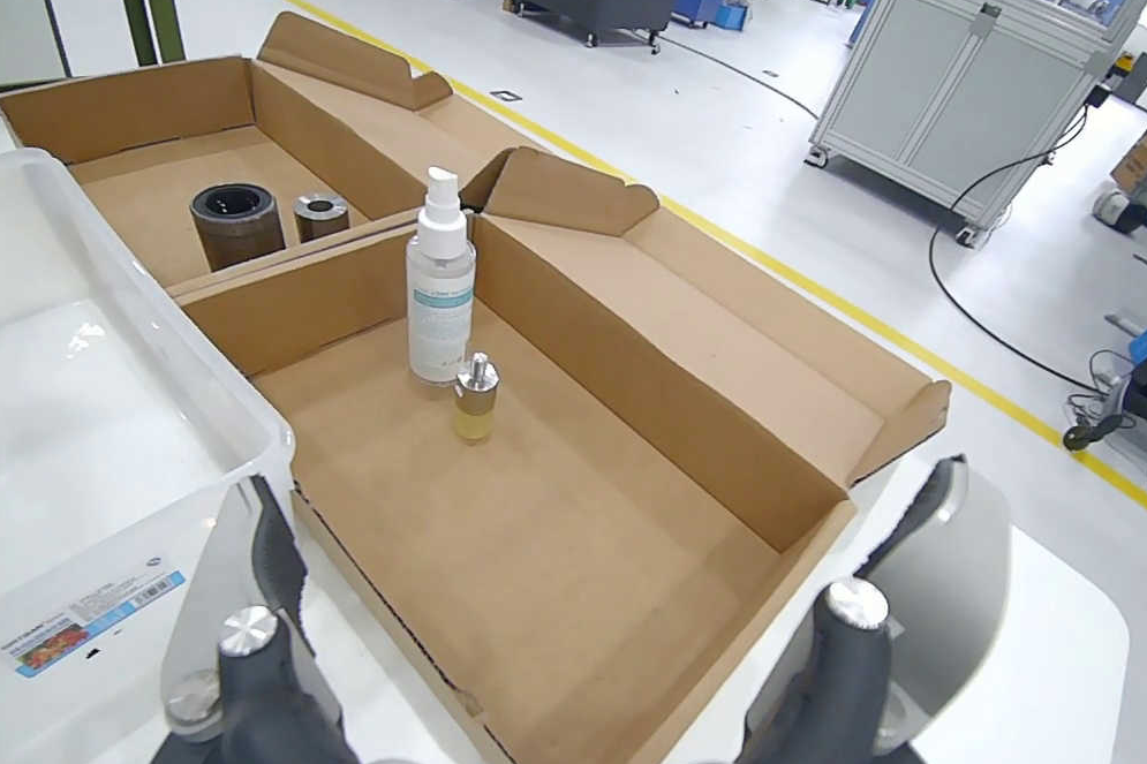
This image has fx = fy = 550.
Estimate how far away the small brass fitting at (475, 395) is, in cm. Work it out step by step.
Actual span ≈ 5.9 cm
Opposite edges: (467, 441), (483, 352)
Span in pixels = √((483 − 467)² + (441 − 352)²) = 90 px
Distance from the camera = focal length × actual span / span in pixels = 550 × 5.9 / 90 = 36.1 cm
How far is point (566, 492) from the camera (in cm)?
34.9
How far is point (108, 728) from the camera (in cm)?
22.8
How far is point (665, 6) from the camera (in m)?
3.526
